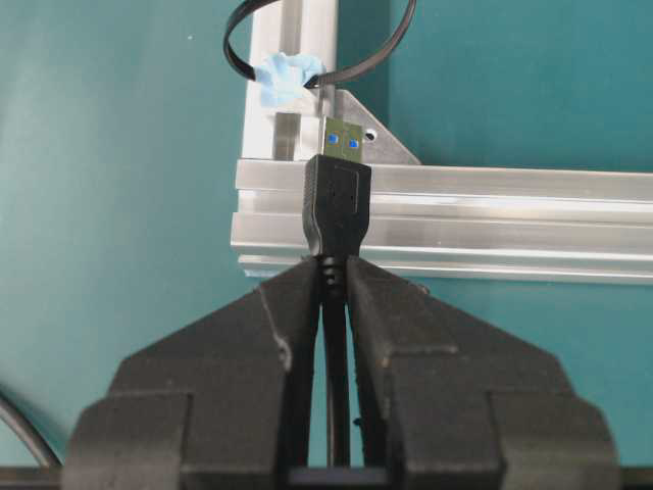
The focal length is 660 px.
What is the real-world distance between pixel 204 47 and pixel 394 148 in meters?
0.093

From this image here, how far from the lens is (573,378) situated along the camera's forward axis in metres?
0.217

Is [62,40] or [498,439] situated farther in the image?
[62,40]

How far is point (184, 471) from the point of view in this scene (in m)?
0.063

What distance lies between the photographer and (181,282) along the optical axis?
0.758 ft

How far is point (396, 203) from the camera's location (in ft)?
0.693

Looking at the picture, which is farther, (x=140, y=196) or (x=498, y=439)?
(x=140, y=196)

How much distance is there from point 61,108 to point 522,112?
17.5 cm

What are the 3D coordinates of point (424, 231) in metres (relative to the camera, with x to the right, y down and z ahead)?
(0.032, -0.007, 0.207)

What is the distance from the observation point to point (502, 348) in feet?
0.276

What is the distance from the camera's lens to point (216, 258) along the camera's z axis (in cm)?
23.3

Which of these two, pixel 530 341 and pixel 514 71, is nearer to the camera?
pixel 530 341

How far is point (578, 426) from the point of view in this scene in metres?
0.068

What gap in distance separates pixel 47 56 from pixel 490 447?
251mm

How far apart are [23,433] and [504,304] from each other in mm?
163

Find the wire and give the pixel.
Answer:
[336,209]

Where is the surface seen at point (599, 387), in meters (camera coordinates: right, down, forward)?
(0.090, 0.043, 0.216)

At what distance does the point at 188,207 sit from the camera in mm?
240
